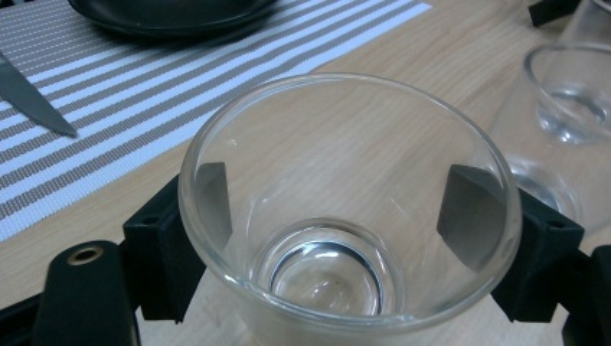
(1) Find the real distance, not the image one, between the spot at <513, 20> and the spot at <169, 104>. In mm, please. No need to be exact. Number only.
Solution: 380
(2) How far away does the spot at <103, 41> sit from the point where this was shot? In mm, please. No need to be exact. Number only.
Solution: 292
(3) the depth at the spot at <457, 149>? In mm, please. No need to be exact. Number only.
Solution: 93
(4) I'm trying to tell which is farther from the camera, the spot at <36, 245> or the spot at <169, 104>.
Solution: spot at <169, 104>
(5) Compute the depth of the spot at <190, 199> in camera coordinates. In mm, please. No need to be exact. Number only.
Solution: 71
